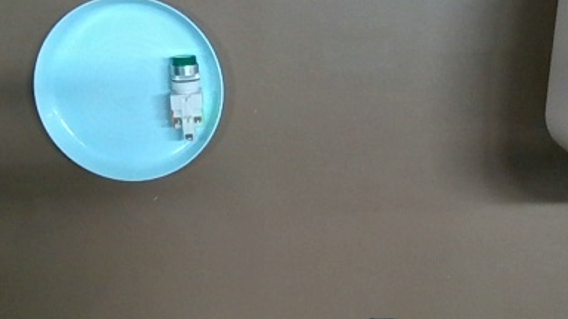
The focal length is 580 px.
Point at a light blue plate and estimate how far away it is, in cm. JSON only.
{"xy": [103, 66], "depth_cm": 56.7}
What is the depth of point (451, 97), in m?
0.58
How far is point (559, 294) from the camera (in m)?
0.63
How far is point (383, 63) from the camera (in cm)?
56.9
